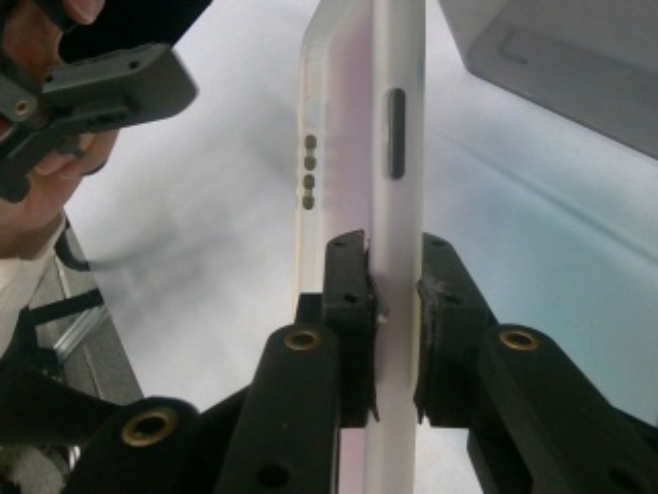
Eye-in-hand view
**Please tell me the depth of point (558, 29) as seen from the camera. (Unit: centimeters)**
24.9cm

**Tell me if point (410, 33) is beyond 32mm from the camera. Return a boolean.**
true

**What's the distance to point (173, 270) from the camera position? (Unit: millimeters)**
343mm

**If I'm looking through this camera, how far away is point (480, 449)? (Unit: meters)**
0.070m

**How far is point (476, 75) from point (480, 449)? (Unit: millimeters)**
247mm

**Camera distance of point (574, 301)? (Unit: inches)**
7.8in

